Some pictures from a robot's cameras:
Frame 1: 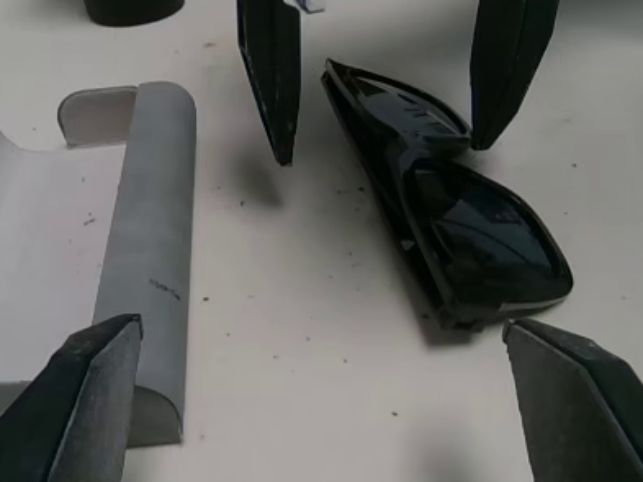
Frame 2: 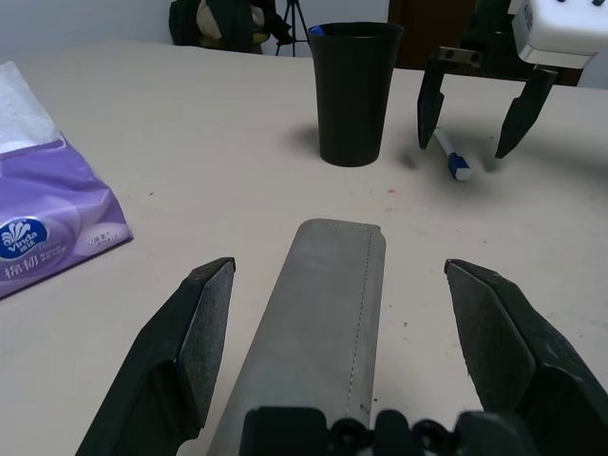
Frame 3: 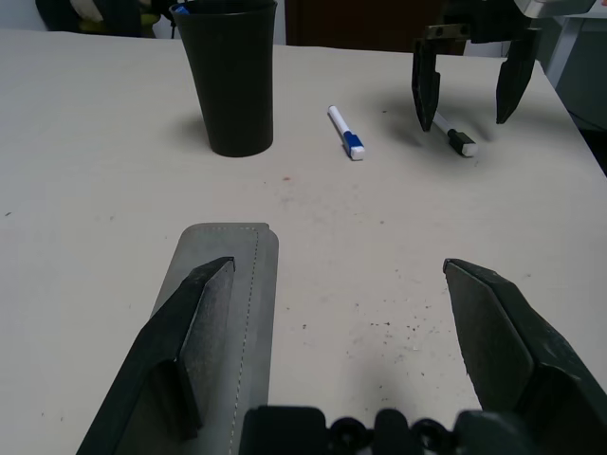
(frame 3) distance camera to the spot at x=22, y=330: 198 mm
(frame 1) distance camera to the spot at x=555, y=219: 229 mm
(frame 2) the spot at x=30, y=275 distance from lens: 234 mm
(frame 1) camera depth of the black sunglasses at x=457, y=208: 209 mm
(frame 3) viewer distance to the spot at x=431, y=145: 362 mm
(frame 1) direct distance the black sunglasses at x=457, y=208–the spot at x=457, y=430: 74 mm
